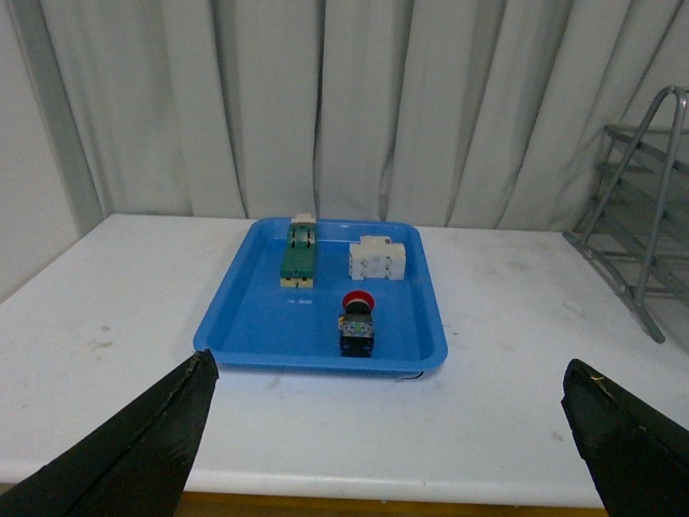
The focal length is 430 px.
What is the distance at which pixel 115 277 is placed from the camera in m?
0.591

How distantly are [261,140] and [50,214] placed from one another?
327 millimetres

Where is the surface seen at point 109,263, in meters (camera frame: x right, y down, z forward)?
(-0.343, -0.002, 0.623)

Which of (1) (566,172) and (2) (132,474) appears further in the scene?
(1) (566,172)

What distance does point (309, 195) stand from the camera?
720 mm

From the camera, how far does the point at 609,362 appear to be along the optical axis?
0.475 meters

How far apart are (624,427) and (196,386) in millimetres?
84

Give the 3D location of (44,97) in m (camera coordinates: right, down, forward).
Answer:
(-0.425, -0.237, 0.603)

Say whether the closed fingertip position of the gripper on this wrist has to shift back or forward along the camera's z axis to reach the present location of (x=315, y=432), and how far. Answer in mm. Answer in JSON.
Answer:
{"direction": "forward", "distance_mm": 285}

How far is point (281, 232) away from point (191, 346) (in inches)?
10.20

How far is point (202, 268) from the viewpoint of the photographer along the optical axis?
2.020ft

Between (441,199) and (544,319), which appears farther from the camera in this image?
(441,199)

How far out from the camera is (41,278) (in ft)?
1.914

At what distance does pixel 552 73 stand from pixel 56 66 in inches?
27.57

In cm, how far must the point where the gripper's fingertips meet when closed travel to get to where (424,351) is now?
37.5

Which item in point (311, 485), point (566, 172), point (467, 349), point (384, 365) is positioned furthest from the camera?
point (566, 172)

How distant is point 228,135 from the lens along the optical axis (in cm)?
66.0

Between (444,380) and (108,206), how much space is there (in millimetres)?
637

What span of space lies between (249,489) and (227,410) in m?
0.081

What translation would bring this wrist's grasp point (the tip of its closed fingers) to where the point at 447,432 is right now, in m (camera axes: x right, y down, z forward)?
(0.085, 0.132, 0.289)

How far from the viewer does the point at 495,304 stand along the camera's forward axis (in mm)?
564

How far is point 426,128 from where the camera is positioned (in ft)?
2.111

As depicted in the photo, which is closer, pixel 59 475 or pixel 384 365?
pixel 59 475

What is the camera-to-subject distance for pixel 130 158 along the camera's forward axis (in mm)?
690

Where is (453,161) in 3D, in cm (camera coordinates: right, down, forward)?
(17.3, -16.4, 67.7)

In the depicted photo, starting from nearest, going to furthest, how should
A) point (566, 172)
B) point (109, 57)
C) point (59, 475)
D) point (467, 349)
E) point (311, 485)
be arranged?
1. point (59, 475)
2. point (311, 485)
3. point (467, 349)
4. point (109, 57)
5. point (566, 172)

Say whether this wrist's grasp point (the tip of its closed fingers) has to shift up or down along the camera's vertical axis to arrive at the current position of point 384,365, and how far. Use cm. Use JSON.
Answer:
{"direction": "down", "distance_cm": 7.6}
